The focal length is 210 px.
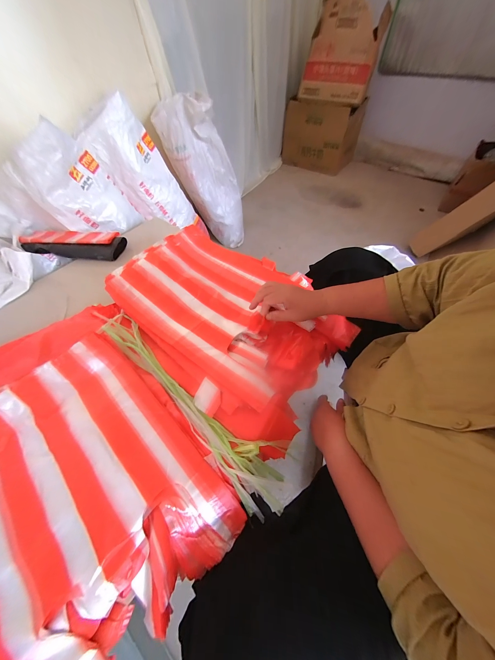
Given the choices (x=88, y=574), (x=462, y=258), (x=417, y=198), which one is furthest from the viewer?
(x=417, y=198)

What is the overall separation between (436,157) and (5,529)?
2.522 meters

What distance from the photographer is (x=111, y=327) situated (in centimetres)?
48.6

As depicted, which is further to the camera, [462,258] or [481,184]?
[481,184]

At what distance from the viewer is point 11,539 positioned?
0.292m

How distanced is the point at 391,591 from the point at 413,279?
424 millimetres

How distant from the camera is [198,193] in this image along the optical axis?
1.120m

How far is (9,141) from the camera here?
2.351ft

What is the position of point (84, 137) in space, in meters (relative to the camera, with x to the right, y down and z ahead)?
(-0.537, -0.633, 0.697)

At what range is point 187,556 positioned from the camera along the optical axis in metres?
0.307

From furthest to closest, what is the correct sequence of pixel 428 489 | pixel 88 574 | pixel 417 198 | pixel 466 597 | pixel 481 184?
1. pixel 417 198
2. pixel 481 184
3. pixel 88 574
4. pixel 428 489
5. pixel 466 597

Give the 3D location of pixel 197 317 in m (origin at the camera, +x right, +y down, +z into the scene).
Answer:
(-0.117, -0.030, 0.497)

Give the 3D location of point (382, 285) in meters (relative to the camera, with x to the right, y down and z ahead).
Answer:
(0.260, -0.085, 0.409)

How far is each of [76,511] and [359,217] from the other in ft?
6.201

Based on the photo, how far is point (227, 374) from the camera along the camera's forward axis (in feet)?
1.349

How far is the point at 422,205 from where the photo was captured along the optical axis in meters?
1.361

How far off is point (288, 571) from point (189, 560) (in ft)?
0.473

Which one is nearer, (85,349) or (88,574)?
(88,574)

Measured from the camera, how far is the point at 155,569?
11.18 inches

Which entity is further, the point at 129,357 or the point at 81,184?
the point at 81,184

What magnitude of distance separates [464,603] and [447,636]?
0.088 metres

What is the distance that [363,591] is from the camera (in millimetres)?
273

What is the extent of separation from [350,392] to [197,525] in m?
0.353
